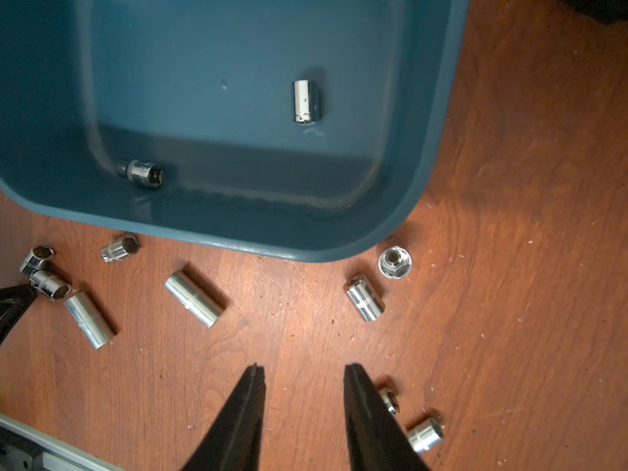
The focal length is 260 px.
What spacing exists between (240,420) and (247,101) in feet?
0.535

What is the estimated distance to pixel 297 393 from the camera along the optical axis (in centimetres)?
21.6

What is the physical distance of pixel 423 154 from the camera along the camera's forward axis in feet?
0.332

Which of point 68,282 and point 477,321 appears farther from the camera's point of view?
point 68,282

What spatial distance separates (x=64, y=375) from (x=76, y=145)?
0.223 meters

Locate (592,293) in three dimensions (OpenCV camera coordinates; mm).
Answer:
(167, 32, 162)

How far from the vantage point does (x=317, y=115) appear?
15.7cm

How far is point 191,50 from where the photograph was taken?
16.8cm

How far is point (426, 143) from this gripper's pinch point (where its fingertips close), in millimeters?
93

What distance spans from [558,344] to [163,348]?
296 mm

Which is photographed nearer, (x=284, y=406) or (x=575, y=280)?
(x=575, y=280)

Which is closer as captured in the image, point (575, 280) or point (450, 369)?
point (575, 280)

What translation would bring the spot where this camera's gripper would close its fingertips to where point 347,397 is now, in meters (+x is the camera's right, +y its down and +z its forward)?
(0.013, 0.002, -0.005)

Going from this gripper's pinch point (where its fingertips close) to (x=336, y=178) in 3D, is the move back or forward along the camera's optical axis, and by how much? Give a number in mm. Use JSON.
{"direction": "forward", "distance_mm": 74}

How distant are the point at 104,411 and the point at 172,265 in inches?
7.11

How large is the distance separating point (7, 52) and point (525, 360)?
0.366 metres

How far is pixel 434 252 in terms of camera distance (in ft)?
0.565

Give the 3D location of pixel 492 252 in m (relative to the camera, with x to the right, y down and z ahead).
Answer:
(0.111, 0.010, 0.166)

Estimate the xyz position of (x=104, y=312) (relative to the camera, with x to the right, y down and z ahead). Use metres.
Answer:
(-0.190, 0.065, 0.236)

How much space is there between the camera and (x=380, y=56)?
151 mm

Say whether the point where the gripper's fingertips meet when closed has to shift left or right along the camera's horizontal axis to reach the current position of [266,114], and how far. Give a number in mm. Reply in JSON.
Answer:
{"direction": "left", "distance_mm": 29}

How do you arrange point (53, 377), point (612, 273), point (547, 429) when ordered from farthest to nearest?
point (53, 377) > point (547, 429) > point (612, 273)

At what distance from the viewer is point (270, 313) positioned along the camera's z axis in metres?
0.205

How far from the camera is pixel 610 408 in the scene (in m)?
0.176

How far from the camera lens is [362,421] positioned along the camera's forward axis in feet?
0.252

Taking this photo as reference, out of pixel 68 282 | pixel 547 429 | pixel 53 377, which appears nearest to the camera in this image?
pixel 547 429

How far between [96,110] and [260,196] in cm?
13.7
